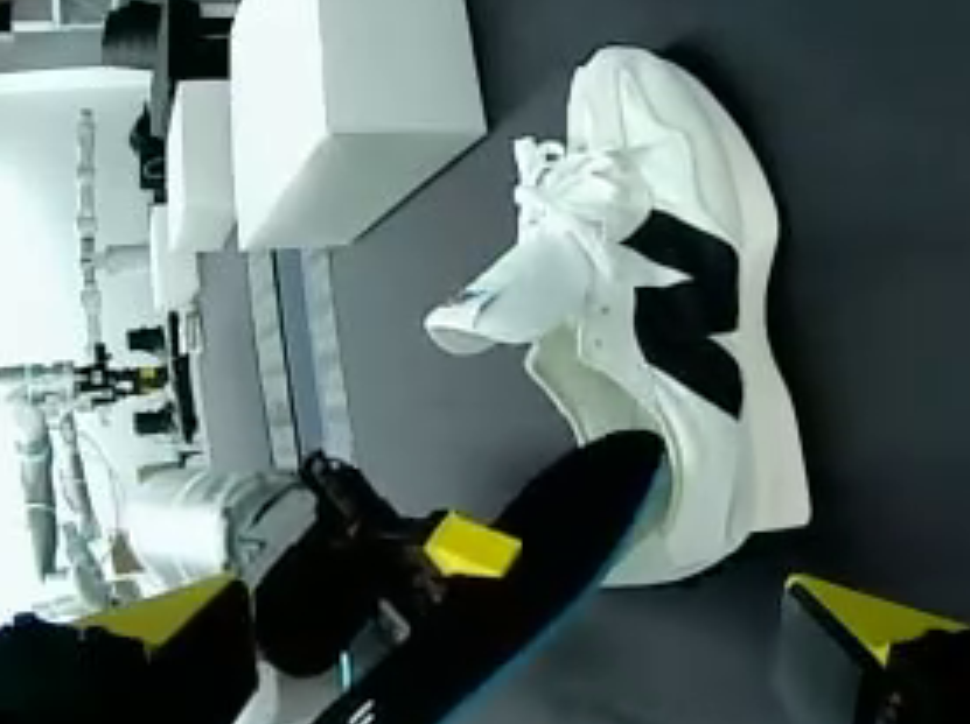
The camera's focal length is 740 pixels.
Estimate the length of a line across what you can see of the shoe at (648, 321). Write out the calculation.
Actual span ≈ 25.1 cm
Edge pixels: (520, 143), (794, 524)
Span in the image = √((794 - 520)² + (524 - 143)²) = 469 px
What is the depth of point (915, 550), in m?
0.302
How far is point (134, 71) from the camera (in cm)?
434.1
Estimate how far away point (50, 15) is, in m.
3.972
